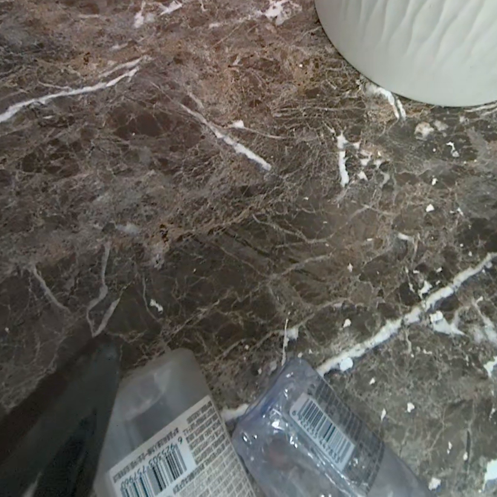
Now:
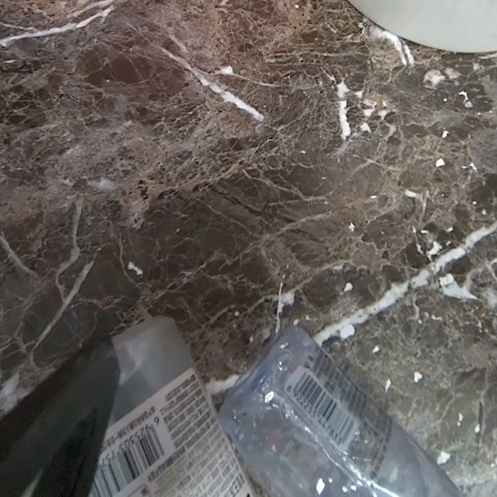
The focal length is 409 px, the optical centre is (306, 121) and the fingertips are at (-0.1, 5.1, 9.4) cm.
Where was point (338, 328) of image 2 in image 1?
[338, 361]
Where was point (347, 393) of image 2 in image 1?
[345, 418]
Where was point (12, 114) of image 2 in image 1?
[49, 165]
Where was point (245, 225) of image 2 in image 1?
[254, 265]
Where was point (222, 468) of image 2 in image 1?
[235, 485]
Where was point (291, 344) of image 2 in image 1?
[295, 373]
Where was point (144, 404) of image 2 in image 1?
[169, 425]
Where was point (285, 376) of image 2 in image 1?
[290, 402]
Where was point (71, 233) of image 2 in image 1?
[100, 272]
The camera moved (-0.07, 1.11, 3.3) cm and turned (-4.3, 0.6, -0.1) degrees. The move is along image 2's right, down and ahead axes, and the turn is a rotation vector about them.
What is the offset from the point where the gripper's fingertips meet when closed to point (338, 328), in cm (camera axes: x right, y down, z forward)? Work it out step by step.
Same point in image 1: (338, 361)
Lens distortion: small
Without the rotation = (338, 361) rotated by (4.3, -0.6, 0.1) degrees = (332, 321)
Parallax in y = 321 - 328 = -7 px, too small to triangulate
Depth by eye ≈ 22.0 cm
Right of the camera ≈ 1.8 cm
Down from the camera ≈ 10.4 cm
From the fingertips = (right, down, depth) - fingertips = (1.8, 10.4, 22.0) - (-0.1, 5.1, 9.4) = (1.9, 5.3, 12.6) cm
Would the fingertips close on that exact spot? no
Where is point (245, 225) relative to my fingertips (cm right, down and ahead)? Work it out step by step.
Same point in image 1: (254, 265)
Lens distortion: small
Without the rotation = (254, 265) rotated by (4.3, -0.6, 0.1) degrees = (251, 231)
Parallax in x = 251 - 245 = 6 px, too small to triangulate
Depth by eye ≈ 23.7 cm
Right of the camera ≈ -3.5 cm
Down from the camera ≈ 5.6 cm
From the fingertips = (right, down, depth) - fingertips = (-3.5, 5.6, 23.7) - (-0.1, 5.1, 9.4) = (-3.4, 0.5, 14.3) cm
Would the fingertips close on that exact spot? no
